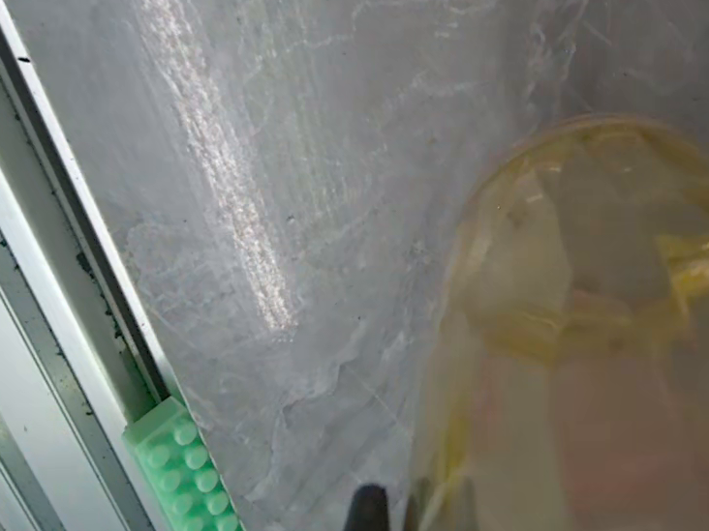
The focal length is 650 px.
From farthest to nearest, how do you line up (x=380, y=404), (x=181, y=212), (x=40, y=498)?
(x=40, y=498) > (x=380, y=404) > (x=181, y=212)

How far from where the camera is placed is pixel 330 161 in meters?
0.19

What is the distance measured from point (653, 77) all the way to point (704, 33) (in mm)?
18

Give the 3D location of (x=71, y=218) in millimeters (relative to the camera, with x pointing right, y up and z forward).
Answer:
(-85, 16, 212)

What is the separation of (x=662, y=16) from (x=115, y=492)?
9.31 inches

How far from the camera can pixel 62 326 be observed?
0.742ft

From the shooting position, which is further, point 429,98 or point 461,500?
point 429,98

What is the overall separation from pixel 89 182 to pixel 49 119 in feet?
0.07

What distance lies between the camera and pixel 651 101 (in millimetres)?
177

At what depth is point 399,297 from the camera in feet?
0.69

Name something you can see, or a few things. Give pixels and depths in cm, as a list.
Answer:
- green brick [191,491]: 24.6 cm

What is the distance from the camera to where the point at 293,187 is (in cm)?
19.6

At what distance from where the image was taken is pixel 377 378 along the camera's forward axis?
22.7cm

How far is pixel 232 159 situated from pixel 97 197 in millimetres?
42

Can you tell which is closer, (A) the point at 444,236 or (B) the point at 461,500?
(B) the point at 461,500

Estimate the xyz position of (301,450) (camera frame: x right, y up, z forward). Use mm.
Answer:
(-16, -57, 242)

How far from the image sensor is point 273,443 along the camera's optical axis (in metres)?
0.24

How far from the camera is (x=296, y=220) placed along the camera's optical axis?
7.91 inches
